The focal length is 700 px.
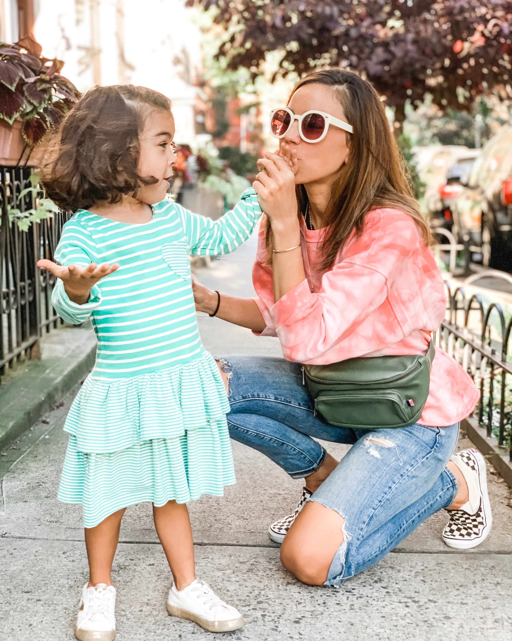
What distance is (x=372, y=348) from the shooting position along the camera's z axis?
2.10 m

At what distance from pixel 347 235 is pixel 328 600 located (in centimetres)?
109

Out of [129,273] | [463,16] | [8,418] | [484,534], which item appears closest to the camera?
[129,273]

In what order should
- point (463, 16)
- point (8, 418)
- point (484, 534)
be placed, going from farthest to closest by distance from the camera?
point (463, 16), point (8, 418), point (484, 534)

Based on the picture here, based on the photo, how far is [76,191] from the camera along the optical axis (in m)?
1.85

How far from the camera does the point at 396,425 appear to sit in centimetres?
217

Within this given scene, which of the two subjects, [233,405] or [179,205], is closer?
[179,205]

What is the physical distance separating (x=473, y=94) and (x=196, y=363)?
494 centimetres

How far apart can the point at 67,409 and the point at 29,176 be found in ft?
4.23

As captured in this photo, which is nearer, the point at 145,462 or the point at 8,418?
the point at 145,462

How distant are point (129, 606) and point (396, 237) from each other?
1.33 m

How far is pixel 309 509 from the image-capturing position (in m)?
2.08

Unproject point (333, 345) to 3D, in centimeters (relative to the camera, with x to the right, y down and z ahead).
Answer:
(23, 7, 206)

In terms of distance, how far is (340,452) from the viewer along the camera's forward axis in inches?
130

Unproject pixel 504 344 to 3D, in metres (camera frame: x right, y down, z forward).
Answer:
(1.15, 0.11, 3.23)

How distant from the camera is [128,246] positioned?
73.1 inches

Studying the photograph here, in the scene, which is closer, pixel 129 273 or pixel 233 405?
pixel 129 273

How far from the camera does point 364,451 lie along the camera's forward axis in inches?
84.3

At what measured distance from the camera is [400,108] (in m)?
5.88

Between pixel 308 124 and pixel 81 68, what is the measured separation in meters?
10.2

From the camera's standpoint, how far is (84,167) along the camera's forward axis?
183 centimetres

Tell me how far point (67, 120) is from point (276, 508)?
160 cm

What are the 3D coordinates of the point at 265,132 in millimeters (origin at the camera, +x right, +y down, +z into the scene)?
(309, -5838, 21844)
